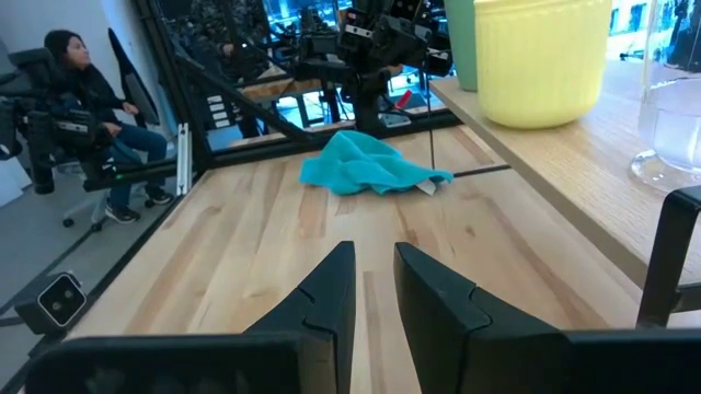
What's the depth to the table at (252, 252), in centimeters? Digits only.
45.6
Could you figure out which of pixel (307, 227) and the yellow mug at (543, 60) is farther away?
pixel (307, 227)
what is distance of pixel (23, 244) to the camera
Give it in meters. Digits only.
2.614
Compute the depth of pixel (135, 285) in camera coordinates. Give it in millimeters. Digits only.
435
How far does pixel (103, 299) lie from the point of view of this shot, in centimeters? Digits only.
42.0
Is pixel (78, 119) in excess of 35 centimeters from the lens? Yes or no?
yes
